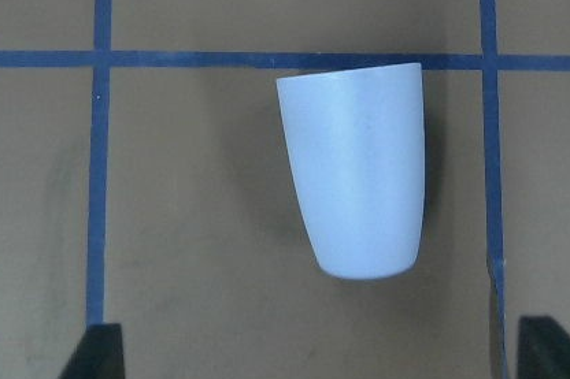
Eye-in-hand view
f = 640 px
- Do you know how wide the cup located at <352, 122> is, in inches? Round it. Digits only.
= 3
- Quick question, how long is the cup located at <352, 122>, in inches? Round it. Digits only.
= 4
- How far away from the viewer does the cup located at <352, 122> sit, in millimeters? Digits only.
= 316
